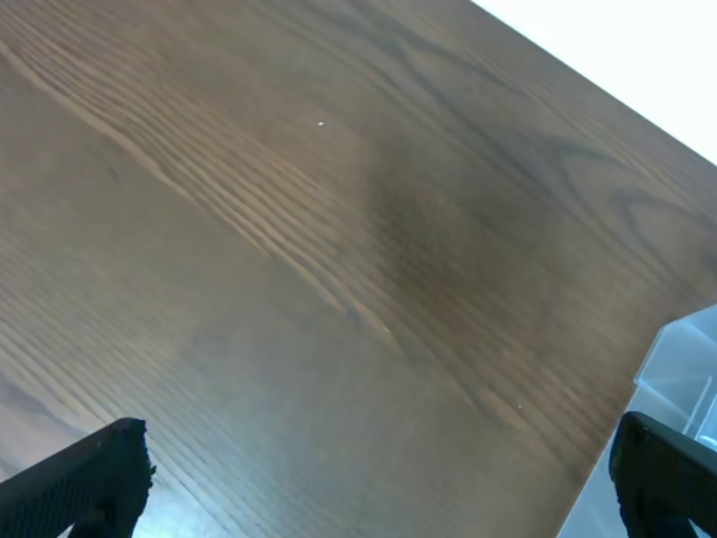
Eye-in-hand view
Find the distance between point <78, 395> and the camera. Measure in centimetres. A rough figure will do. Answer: approximately 37 centimetres
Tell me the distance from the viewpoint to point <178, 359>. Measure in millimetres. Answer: approximately 380 millimetres
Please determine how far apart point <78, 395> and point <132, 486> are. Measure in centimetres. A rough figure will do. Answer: approximately 32 centimetres
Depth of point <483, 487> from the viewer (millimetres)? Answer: approximately 375 millimetres
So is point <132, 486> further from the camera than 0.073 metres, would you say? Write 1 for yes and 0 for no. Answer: 1
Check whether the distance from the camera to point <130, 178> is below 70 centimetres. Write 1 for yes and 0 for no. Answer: 1
